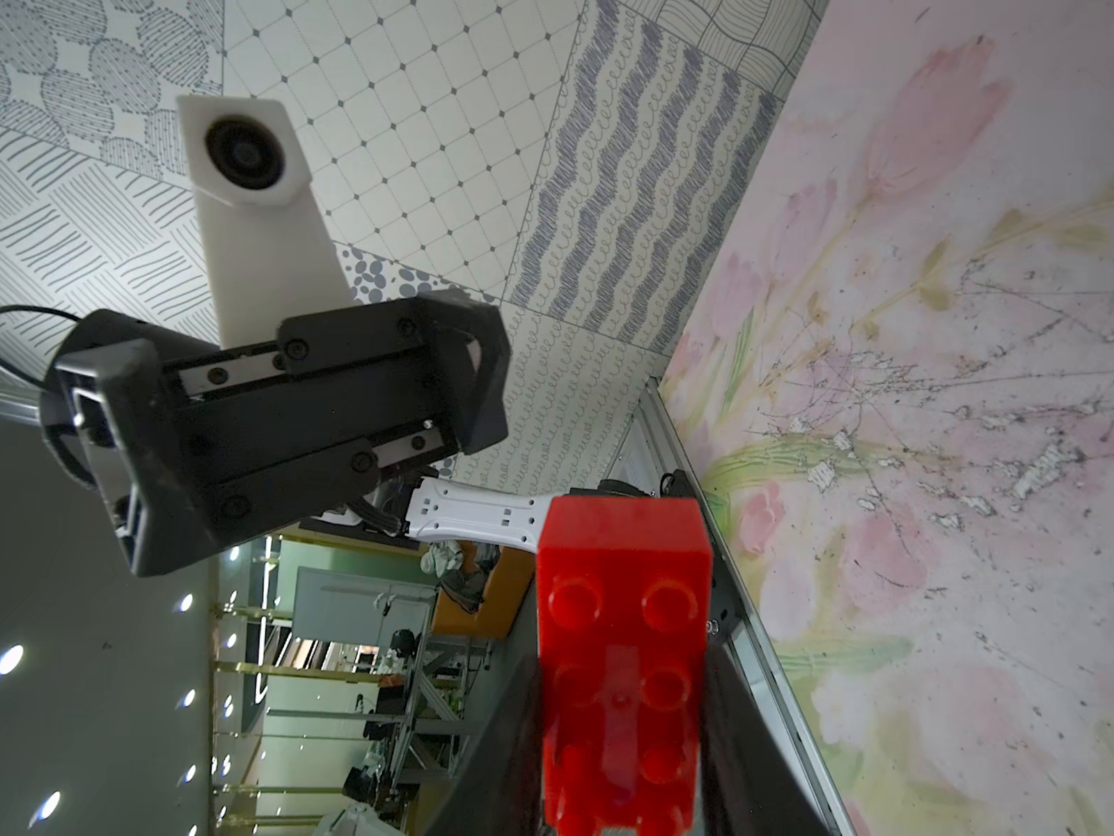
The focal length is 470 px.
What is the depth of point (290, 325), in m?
0.170
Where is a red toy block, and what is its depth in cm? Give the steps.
Pixel: (626, 552)
Opposite edges: (541, 666), (702, 666)
Size in pixels = 702 - 541 = 161 px
Real size: about 2.9 cm
Distance = focal length * real size / size in pixels = 470 * 2.9 / 161 = 8.5 cm
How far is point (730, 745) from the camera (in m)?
0.069
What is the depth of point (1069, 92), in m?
0.267
